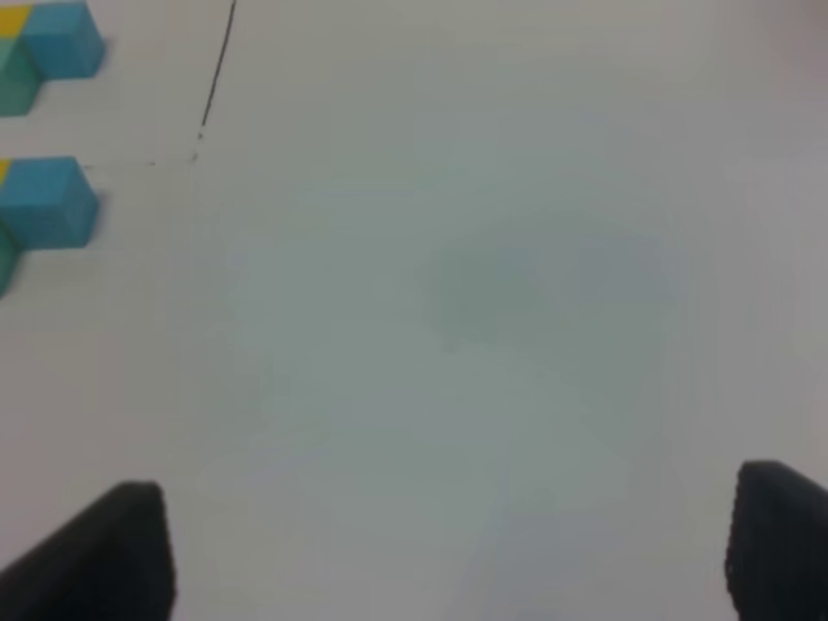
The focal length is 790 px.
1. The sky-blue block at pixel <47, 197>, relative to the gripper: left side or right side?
left
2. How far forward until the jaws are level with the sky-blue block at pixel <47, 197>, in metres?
0.294 metres
